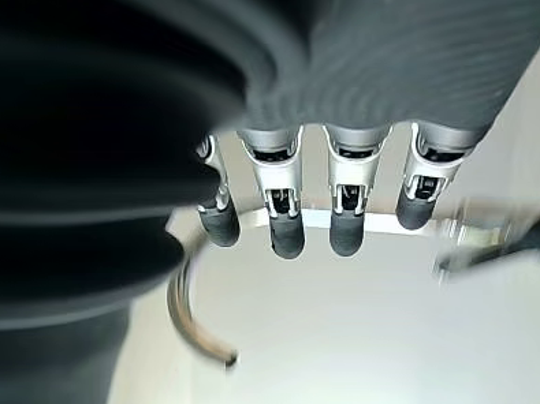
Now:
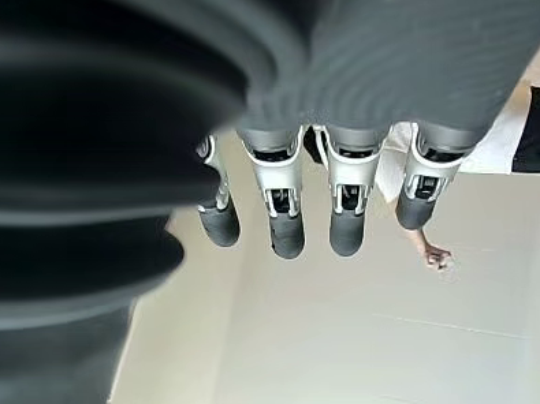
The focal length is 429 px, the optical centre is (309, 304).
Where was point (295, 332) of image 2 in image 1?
hidden
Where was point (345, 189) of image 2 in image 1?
on the gripper
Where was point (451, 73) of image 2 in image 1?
on the gripper
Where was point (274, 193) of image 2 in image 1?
on the gripper
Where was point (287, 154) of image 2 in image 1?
on the gripper
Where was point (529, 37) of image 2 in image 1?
on the gripper
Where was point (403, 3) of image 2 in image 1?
on the gripper
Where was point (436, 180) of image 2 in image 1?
on the gripper
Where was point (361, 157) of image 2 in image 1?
on the gripper
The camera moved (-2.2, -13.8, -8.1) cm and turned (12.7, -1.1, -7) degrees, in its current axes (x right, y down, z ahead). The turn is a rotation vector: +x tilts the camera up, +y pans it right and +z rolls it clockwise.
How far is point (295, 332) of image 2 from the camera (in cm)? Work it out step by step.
In image 1: hidden, so can't triangulate
Depth ~ 194.8 cm
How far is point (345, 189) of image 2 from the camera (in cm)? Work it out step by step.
In image 1: it moves with the camera, so can't triangulate
Depth ~ 14.8 cm
